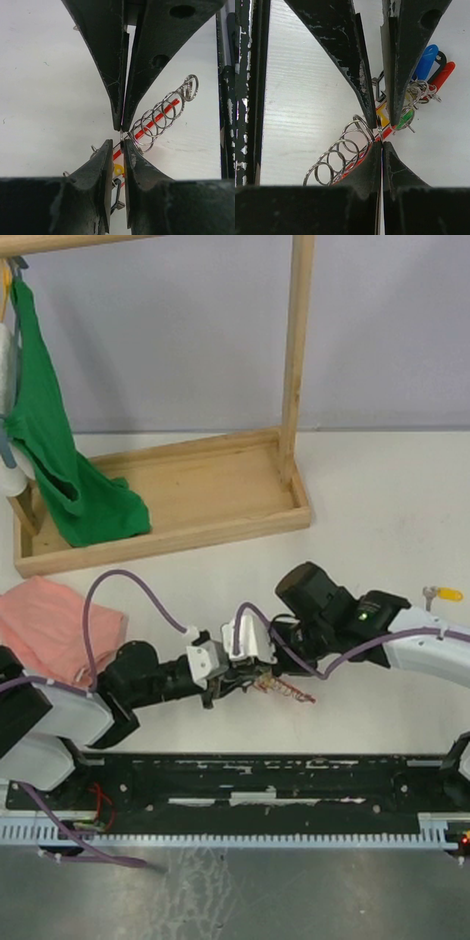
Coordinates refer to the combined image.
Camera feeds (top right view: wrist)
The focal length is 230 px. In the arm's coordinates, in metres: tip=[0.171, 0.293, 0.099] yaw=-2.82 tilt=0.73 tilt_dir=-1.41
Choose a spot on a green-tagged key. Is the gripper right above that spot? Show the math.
Green-tagged key: pixel (405, 120)
Where the gripper would land: (371, 122)
Gap right in the image ≈ 0.028 m
Gap up in the image ≈ 0.006 m
Image right, in the arm's axes = (cos(yaw), sin(yaw)) = (cos(-2.82), sin(-2.82)) = (-0.949, -0.316)
Image up, in the arm's axes = (-sin(yaw), cos(yaw)) = (0.316, -0.949)
Move = gap right × image right + gap up × image up = 0.028 × (-0.949, -0.316) + 0.006 × (0.316, -0.949) = (-0.025, -0.015) m
New position = tip + move = (0.171, 0.293) + (-0.025, -0.015) = (0.146, 0.278) m
Length of the move = √((-0.025)² + (-0.015)²) = 0.029 m
Lined up (within 0.02 m)? 0.029 ≥ 0.02, so no
